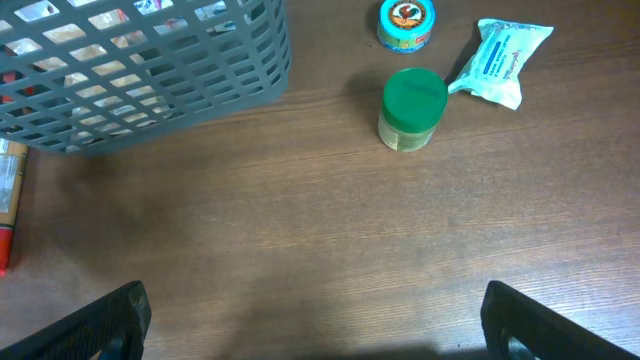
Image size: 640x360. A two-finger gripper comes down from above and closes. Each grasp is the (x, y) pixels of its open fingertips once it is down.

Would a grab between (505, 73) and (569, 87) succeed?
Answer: No

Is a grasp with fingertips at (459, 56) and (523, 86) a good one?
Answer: Yes

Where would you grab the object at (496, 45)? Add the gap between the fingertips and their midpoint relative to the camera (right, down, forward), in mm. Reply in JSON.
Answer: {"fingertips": [[464, 54], [527, 75]], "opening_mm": 81, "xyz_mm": [231, -148, 418]}

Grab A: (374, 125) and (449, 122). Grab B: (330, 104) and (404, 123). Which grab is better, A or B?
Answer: A

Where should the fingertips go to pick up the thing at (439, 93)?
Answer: [[373, 100], [449, 120]]

